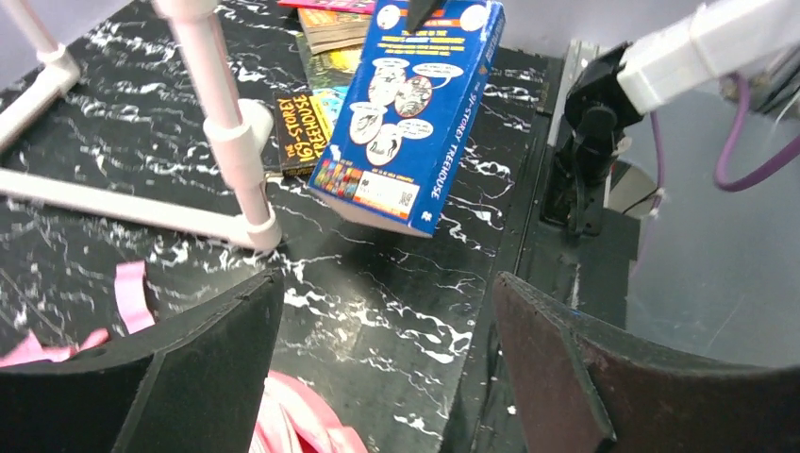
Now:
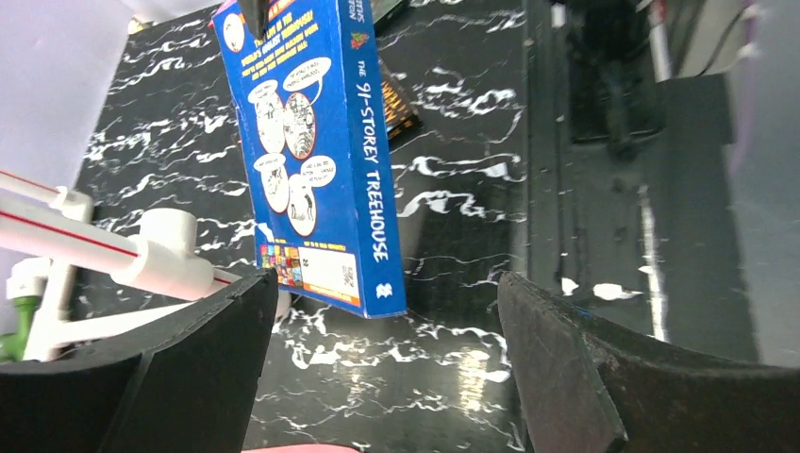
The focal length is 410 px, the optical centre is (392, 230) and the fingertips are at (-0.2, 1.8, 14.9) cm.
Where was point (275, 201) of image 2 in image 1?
[357, 135]
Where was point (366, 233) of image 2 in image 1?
[434, 177]
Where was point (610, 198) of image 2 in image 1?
[554, 265]
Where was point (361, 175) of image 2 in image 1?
[449, 143]
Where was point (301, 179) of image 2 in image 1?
[395, 129]
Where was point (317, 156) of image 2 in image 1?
[419, 119]
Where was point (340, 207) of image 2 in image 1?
[422, 155]
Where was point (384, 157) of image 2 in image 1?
[463, 140]
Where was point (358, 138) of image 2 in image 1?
[457, 122]
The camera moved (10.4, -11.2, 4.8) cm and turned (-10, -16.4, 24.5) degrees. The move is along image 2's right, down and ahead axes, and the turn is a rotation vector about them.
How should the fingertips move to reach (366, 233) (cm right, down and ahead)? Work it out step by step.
Match in image 1: (434, 177)
Lens distortion: small
With the camera's turn undone = (434, 177) rotated by (10, 16.4, -24.5) degrees = (515, 56)
Disparity in y = 56 - 233 = -177 px
Pixels from centre = 56 - 230 = -174 px
Depth = (focal length * move down - pixels from centre * move ahead) / disparity = (410 * (-11.2) - (-174) * 4.8) / (-177) = (-4592 - (-835.2)) / (-177) = -3756.8 / (-177) = 21.2 cm
Right of the camera = (x - centre x) * depth / focal length = (366 - 392) * 21.2 / 410 = -1.3 cm
Down from the camera = (y - centre y) * depth / focal length = (233 - 230) * 21.2 / 410 = 0.2 cm
Offset = (right, down, depth) - fingertips = (-1.3, 0.2, 21.2) - (-0.2, 1.8, 14.9) = (-1.1, -1.6, 6.3) cm
Between the fingers? no
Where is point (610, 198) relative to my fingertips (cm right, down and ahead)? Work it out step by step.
Match in image 1: (554, 265)
Lens distortion: small
With the camera's turn undone = (554, 265) rotated by (10, 16.4, -24.5) degrees = (696, 82)
Disparity in y = 82 - 198 = -116 px
Pixels from centre = 82 - 230 = -148 px
Depth = (focal length * move down - pixels from centre * move ahead) / disparity = (410 * (-11.2) - (-148) * 4.8) / (-116) = (-4592 - (-710.4)) / (-116) = -3881.6 / (-116) = 33.5 cm
Right of the camera: about 18.1 cm
Down from the camera: about -2.6 cm
Offset = (right, down, depth) - fingertips = (18.1, -2.6, 33.5) - (-0.2, 1.8, 14.9) = (18.3, -4.4, 18.6) cm
Between the fingers? no
